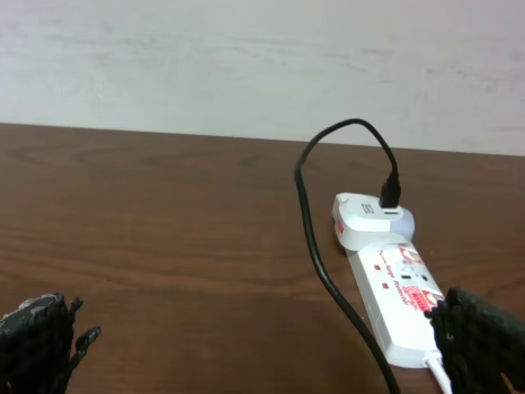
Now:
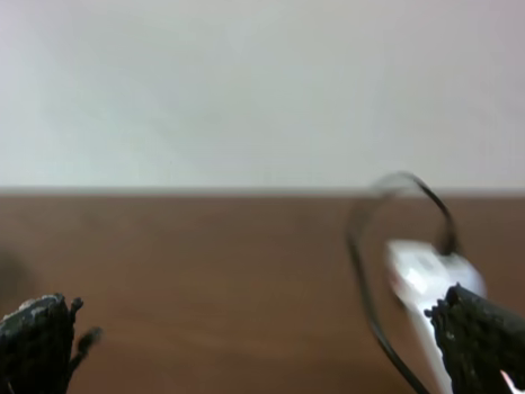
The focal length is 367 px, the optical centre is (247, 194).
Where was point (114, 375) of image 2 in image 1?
hidden
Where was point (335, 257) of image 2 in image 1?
[283, 205]
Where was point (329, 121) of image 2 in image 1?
[286, 67]
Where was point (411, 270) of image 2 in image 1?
[356, 218]
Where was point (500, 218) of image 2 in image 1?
[440, 176]
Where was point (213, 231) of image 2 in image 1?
[159, 175]
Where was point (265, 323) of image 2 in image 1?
[210, 267]
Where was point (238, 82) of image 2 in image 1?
[192, 16]
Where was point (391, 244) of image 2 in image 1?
[340, 196]
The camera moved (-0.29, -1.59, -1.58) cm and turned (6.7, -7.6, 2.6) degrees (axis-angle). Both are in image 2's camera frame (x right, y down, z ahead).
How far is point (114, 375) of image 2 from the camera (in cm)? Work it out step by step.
Same point in image 1: hidden, so can't triangulate
Estimated depth ≈ 31.4 cm
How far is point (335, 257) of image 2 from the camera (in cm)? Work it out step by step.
Same point in image 1: (283, 205)
Lens distortion: small
Without the rotation = (283, 205) rotated by (-6.7, 7.6, -2.6) degrees = (335, 246)
Disparity in y = 246 - 257 = -11 px
Pixels from centre = 246 - 194 = 52 px
Depth = (focal length * move down - pixels from centre * move ahead) / disparity = (367 * (-1.59) - 52 * (-1.58)) / (-11) = (-583.53 - (-82.16)) / (-11) = -501.37 / (-11) = 45.6 cm
